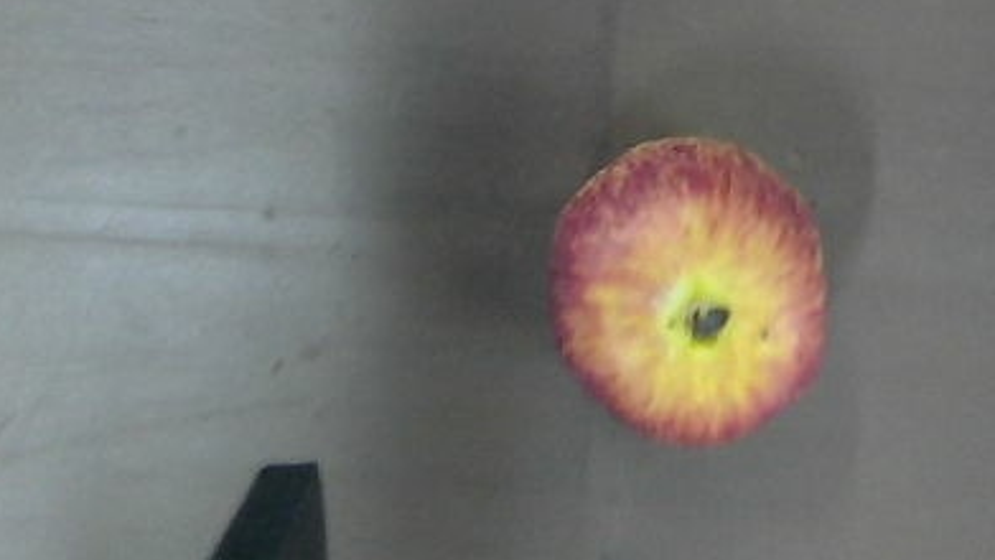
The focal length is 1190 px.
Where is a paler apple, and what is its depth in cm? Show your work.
Location: (688, 271)
Edge pixels: (688, 138), (688, 441)
Apparent size = 441 − 138 = 303 px
Actual size ≈ 6.8 cm
Distance = focal length × actual size ÷ apparent size = 1190 × 6.8 ÷ 303 = 26.7 cm
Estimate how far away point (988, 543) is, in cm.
33.8
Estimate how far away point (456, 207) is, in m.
0.319
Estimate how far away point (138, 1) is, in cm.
30.9
